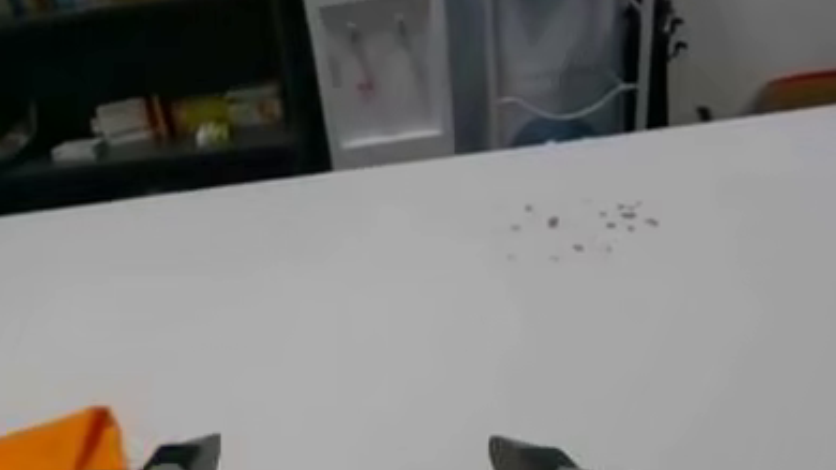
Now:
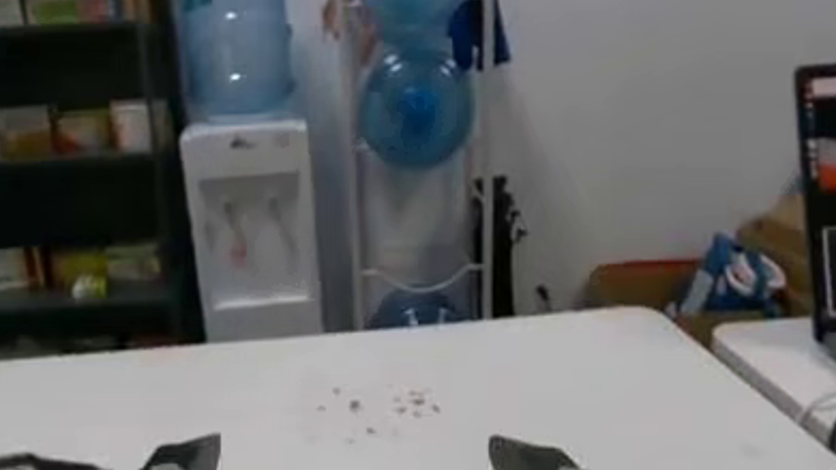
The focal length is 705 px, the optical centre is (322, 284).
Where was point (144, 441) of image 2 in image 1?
[322, 267]
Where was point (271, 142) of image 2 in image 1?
out of view
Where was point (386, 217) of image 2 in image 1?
[525, 37]
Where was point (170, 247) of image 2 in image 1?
[292, 87]
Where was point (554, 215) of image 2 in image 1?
[721, 23]
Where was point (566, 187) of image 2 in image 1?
out of view
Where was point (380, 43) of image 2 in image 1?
out of view
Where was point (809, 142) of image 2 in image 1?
out of view
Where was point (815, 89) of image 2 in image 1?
out of view
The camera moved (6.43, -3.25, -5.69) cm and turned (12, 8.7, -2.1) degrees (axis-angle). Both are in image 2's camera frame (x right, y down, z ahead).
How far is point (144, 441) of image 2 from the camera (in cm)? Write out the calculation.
Match in image 1: (322, 267)
Lens distortion: small
With the camera's turn undone = (322, 267) rotated by (-12, -8.7, 2.1) degrees = (211, 415)
Shift in x = 211 - 144 = 67 px
Pixels from centre = 211 - 322 = -111 px
Depth = (focal length × move right - pixels from centre × move ahead) / shift = (705 × 6.43 - (-111) × (-5.69)) / 67 = (4533.15 - 631.59) / 67 = 3901.56 / 67 = 58.2 cm
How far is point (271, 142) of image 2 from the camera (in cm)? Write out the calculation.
Match in image 1: out of view, so can't triangulate
Depth by eye ≈ 162.6 cm
